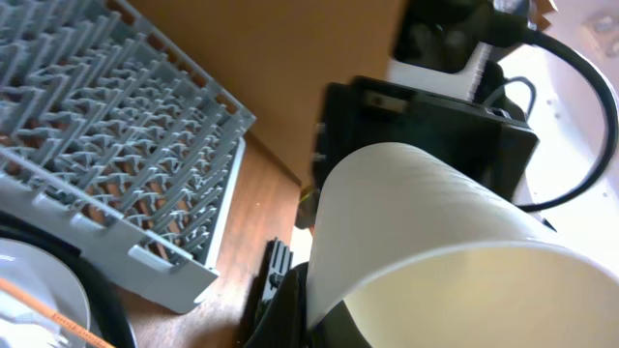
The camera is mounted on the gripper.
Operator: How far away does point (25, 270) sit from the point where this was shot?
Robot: 13.2 inches
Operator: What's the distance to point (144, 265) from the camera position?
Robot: 15.4 inches
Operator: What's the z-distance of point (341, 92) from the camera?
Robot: 7.2 inches
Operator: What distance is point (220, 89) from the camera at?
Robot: 29.9 inches
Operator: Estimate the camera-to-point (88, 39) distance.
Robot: 23.7 inches
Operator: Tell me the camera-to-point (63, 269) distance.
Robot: 13.8 inches
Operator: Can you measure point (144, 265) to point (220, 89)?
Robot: 19.2 inches
